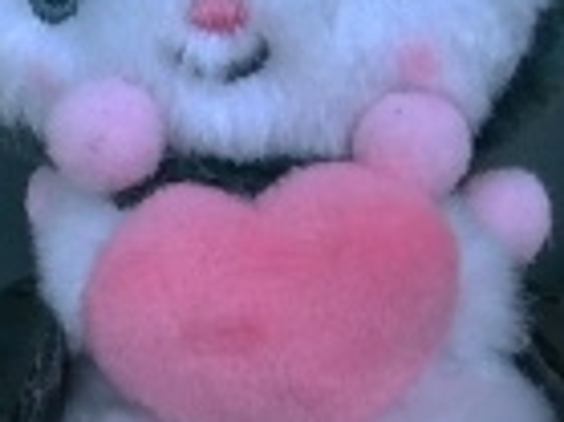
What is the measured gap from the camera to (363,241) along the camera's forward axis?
0.206ft

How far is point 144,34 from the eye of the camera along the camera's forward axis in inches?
2.64

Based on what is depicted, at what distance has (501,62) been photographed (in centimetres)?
6.9

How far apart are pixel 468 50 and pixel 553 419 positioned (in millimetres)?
33

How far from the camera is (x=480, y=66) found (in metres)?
0.068

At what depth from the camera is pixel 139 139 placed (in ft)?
0.219

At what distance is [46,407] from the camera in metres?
0.076

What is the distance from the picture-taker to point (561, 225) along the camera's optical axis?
0.183m

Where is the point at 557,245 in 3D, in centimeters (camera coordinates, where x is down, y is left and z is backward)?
(0.7, -5.5, -18.2)

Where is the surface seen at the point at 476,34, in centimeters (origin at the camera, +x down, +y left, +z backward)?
(-1.3, -1.4, -6.7)

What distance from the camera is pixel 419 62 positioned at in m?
0.067

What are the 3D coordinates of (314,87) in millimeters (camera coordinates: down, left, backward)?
(-9, -2, -67)

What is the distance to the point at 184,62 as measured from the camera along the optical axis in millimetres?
67
